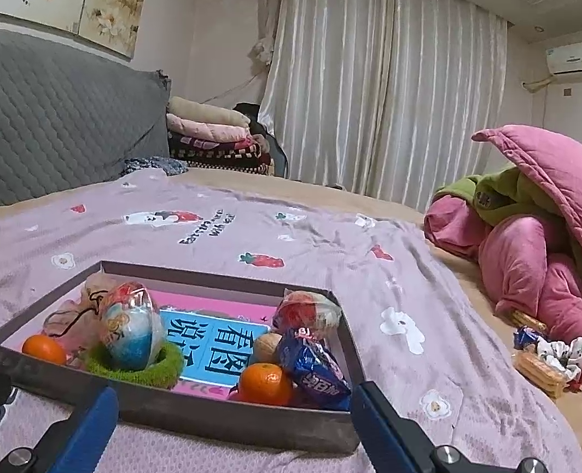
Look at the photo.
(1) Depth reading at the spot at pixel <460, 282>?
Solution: 2.2 feet.
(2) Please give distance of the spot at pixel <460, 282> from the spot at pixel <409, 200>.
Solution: 7.7 feet.
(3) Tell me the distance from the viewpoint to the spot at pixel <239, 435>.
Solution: 0.6 feet.
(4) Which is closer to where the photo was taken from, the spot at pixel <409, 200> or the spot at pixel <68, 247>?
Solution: The spot at pixel <68, 247>.
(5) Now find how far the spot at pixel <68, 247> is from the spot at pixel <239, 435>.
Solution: 1.4 feet.
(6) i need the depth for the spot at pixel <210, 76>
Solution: 8.9 feet.
